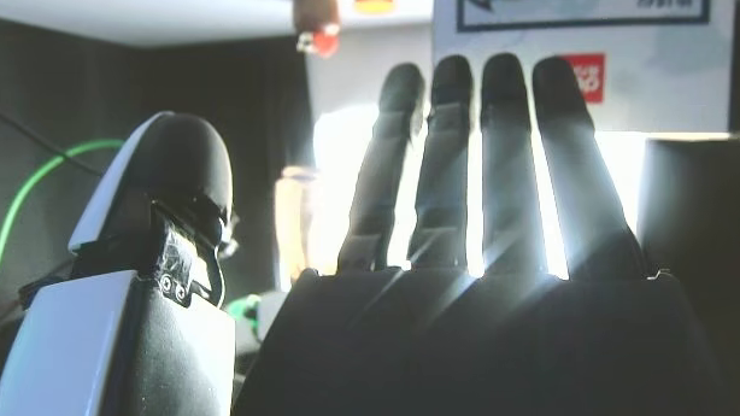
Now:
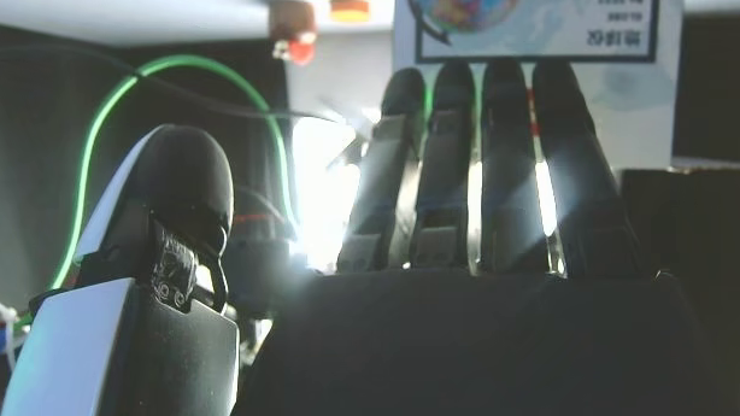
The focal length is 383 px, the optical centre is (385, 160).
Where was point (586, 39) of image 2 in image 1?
[635, 1]
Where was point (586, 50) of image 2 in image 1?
[635, 12]
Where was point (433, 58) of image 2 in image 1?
[475, 26]
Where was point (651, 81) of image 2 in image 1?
[704, 43]
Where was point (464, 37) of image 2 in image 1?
[508, 3]
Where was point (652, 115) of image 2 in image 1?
[707, 78]
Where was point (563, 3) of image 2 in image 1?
out of view
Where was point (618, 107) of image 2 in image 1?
[671, 72]
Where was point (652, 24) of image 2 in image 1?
out of view
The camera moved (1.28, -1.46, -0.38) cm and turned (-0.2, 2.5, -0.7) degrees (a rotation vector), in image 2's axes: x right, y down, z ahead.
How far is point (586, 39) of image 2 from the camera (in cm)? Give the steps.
Match in image 1: (635, 1)
Lens distortion: too large to triangulate
Estimated depth ≈ 17.8 cm
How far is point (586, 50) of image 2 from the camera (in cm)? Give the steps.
Match in image 1: (635, 12)
Lens distortion: too large to triangulate
Estimated depth ≈ 17.8 cm
